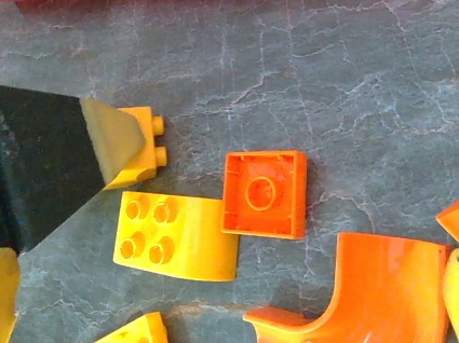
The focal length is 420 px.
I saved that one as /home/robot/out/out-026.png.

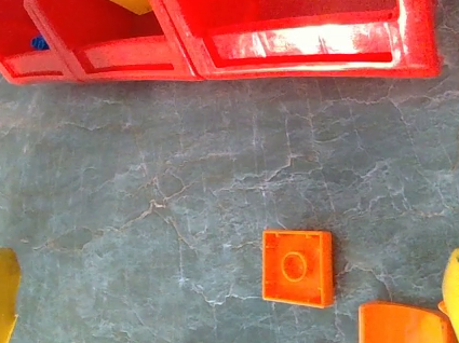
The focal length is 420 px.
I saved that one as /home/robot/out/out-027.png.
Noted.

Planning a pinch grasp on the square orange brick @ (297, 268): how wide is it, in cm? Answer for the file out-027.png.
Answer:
Roughly 3.3 centimeters.
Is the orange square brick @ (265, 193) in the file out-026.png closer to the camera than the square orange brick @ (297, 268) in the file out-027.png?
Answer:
Yes.
